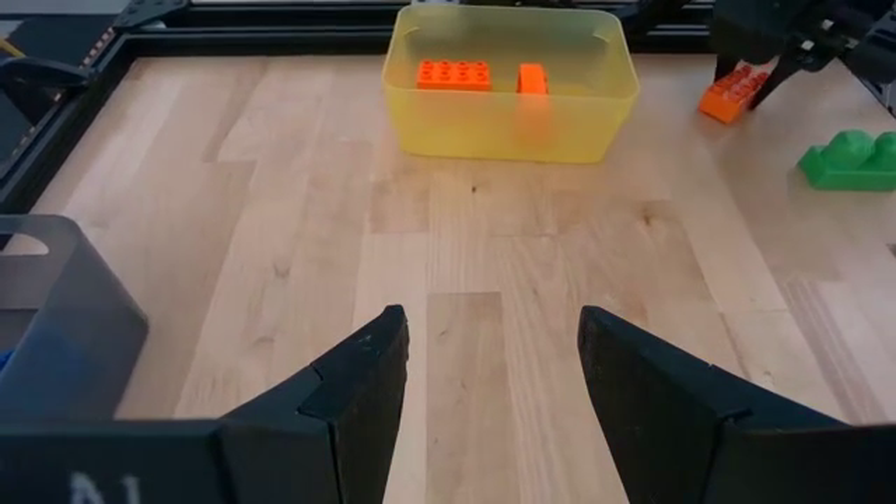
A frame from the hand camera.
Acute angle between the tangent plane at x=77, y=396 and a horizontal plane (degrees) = 84
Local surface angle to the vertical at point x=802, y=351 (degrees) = 90
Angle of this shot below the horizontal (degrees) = 54
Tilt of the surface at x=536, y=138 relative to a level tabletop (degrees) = 87
